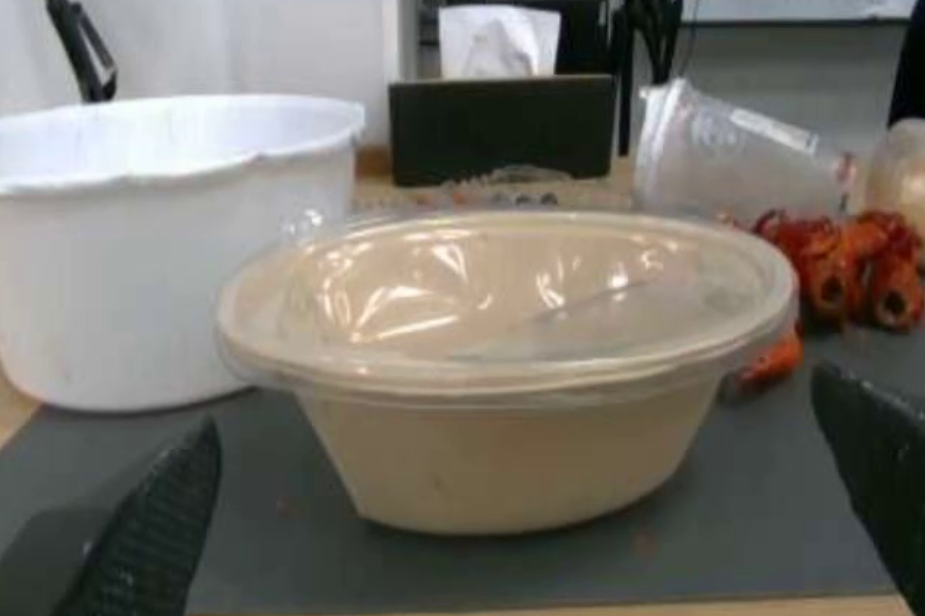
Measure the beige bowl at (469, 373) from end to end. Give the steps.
Real span ~ 14.5 cm
Edges: (253, 378), (735, 367)
Span in the image = sqrt((735 - 253)**2 + (378 - 367)**2) = 482 px
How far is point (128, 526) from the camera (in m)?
0.09
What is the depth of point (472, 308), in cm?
30.8
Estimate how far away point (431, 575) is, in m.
0.24
